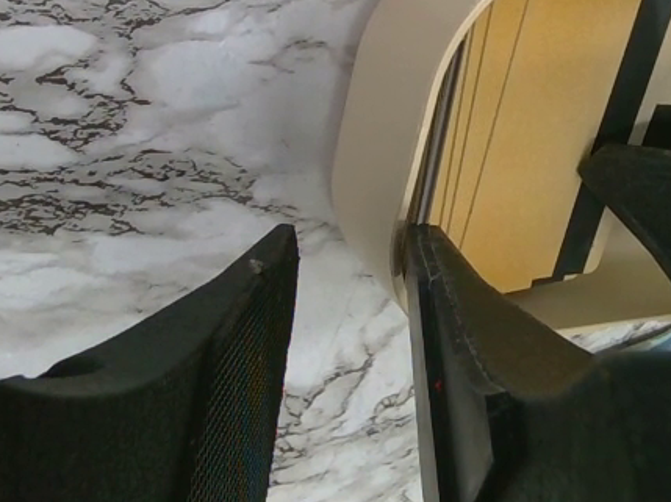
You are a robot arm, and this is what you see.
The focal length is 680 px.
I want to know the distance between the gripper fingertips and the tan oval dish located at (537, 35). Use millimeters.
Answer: 64 millimeters.
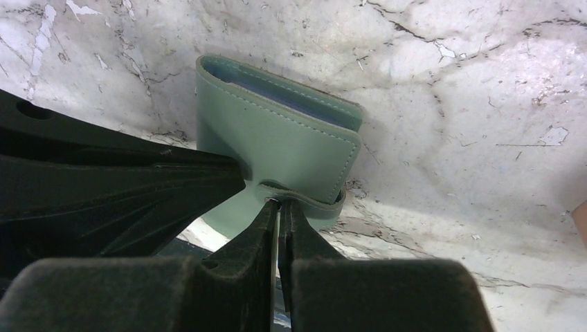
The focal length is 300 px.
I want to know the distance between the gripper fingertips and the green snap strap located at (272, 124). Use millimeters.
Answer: 46 millimeters.
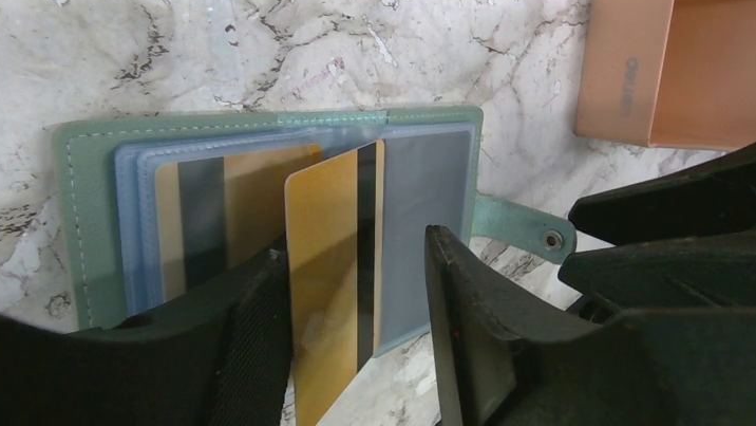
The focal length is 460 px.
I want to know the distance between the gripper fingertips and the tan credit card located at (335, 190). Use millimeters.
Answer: 20 millimeters.
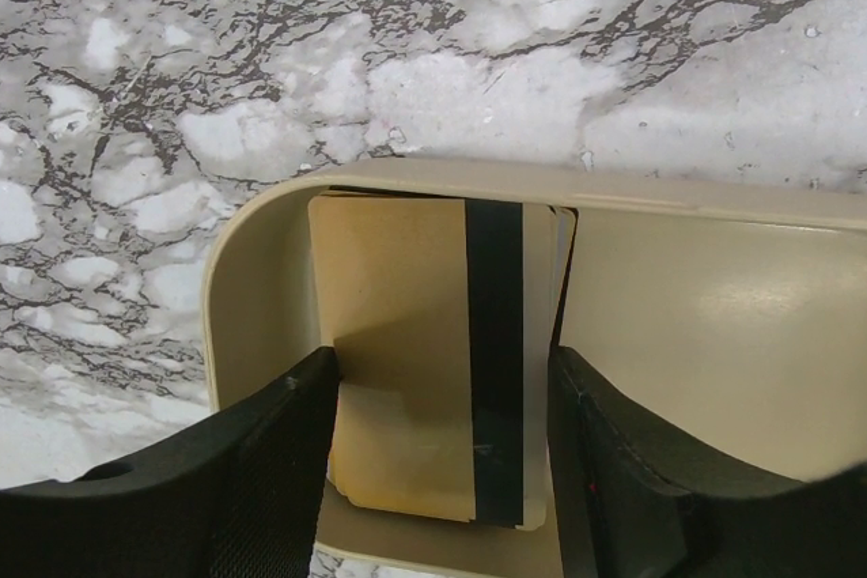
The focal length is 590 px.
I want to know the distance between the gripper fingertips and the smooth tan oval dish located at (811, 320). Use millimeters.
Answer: 99 millimeters.
